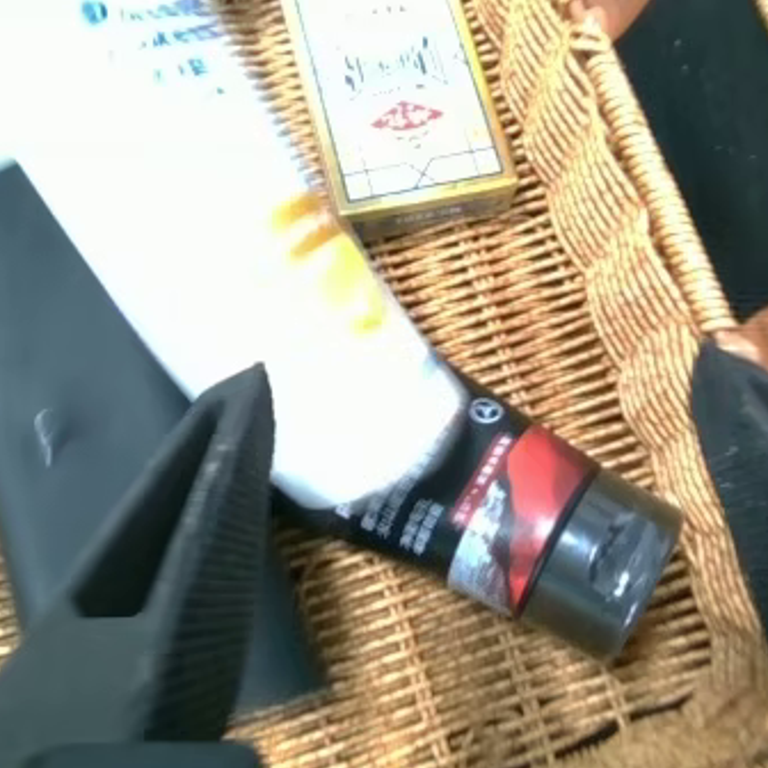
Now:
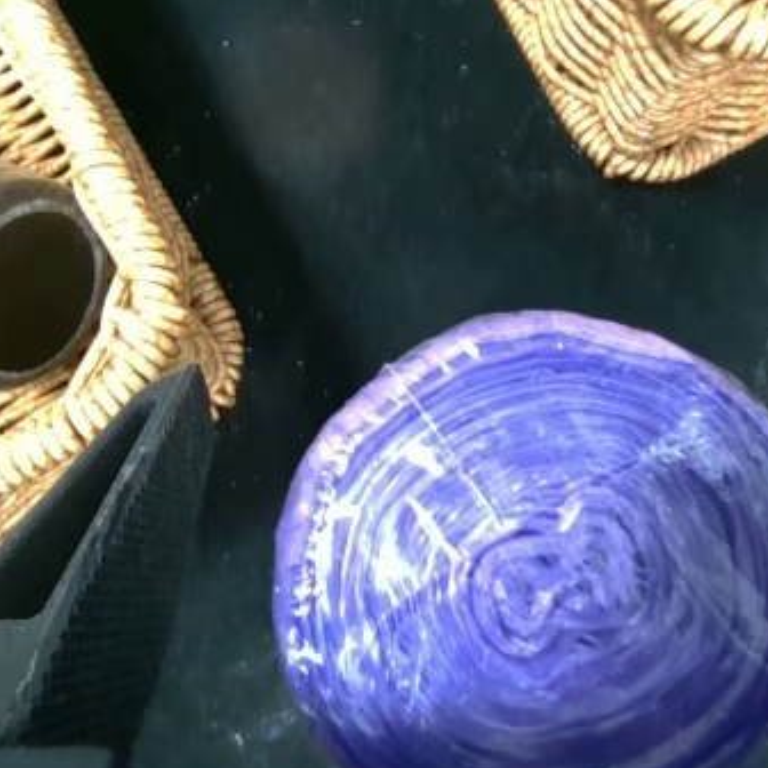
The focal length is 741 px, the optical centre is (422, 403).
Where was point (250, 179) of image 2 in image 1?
hidden
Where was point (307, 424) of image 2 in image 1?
out of view
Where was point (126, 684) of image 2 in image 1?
on the gripper
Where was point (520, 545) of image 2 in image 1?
out of view
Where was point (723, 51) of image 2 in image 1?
out of view
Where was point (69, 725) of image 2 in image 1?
on the gripper
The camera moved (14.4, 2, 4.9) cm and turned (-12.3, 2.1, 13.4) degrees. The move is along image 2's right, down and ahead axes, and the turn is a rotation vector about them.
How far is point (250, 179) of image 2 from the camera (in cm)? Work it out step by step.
Match in image 1: hidden, so can't triangulate
Estimated depth ≈ 20.1 cm
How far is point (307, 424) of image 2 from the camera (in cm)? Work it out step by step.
Match in image 1: out of view, so can't triangulate
Estimated depth ≈ 19.6 cm
